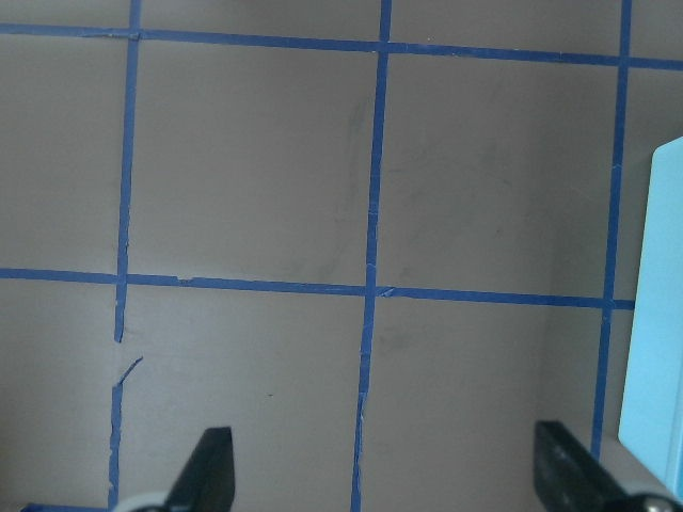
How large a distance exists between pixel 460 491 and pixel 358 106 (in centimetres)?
40.2

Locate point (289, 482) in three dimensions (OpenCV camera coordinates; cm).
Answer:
(-5.9, 23.3, 50.0)

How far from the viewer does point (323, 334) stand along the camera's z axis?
0.494 metres

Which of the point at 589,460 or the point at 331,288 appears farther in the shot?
the point at 331,288

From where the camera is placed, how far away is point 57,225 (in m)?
0.486

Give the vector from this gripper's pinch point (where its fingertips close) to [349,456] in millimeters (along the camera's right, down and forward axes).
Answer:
(-9, 146, 340)

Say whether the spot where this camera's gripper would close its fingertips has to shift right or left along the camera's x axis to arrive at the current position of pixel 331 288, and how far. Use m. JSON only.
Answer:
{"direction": "left", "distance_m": 0.027}

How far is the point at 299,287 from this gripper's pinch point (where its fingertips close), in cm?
33.8

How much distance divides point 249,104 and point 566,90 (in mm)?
312

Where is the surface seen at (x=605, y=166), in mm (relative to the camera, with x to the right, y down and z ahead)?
(256, -85, 489)

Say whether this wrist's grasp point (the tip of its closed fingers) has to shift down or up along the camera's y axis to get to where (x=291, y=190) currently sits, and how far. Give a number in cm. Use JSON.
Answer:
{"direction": "up", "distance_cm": 12.2}

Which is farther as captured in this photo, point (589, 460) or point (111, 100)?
point (111, 100)

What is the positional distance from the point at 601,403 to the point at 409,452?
0.662 feet

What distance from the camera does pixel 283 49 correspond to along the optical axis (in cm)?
48.1

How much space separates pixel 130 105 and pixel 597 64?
0.460 metres

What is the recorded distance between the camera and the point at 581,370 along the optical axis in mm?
499

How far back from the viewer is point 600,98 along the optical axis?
48.6 cm

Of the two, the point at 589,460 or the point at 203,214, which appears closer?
the point at 589,460

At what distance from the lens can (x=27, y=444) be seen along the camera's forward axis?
19.50 inches

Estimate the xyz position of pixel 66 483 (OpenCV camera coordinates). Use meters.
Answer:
(-0.286, 0.235, 0.498)

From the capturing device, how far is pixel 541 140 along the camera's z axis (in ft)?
1.598

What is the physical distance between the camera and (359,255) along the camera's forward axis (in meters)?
0.490

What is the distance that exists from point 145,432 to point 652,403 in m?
0.487

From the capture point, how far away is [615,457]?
504 millimetres

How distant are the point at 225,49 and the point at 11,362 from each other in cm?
37.7
